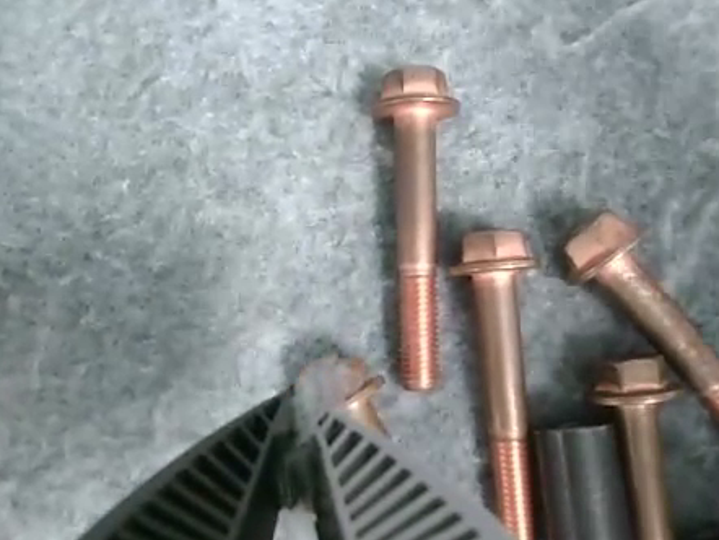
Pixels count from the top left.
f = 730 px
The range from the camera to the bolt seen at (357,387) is 6.5 inches.
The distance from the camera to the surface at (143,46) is 7.3 inches.
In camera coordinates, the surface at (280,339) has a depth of 6.9 inches.
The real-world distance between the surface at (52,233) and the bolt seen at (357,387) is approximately 3.3 inches.
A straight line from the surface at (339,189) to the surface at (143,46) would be 2.4 inches long.
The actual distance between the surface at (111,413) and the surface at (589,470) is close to 4.3 inches.
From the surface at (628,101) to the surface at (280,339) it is 4.0 inches.
